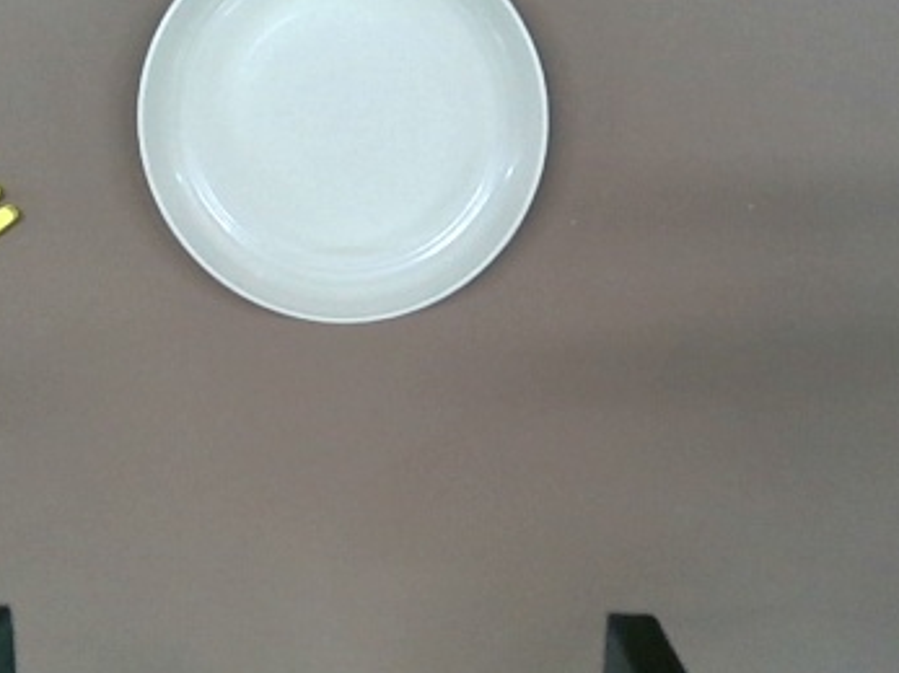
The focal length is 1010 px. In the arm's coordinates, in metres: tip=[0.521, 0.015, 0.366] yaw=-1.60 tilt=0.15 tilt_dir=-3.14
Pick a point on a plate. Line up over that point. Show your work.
Plate: pixel (340, 104)
Where the gripper would land: (352, 200)
Error right in the picture ≈ -0.004 m
Error up in the picture ≈ 0.050 m
Picture right, in the arm's axes = (cos(yaw), sin(yaw)) = (cos(-1.60), sin(-1.60)) = (-0.029, -1.000)
Picture up, in the arm's axes = (-sin(yaw), cos(yaw)) = (1.000, -0.029)
Move = error right * picture right + error up * picture up = -0.004 * (-0.029, -1.000) + 0.050 * (1.000, -0.029) = (0.050, 0.003) m
New position = tip + move = (0.521, 0.015) + (0.050, 0.003) = (0.571, 0.018) m
Length of the move = sqrt(0.050^2 + 0.003^2) = 0.050 m
Already lined up (within 0.02 m)? 0.050 >= 0.02, so no
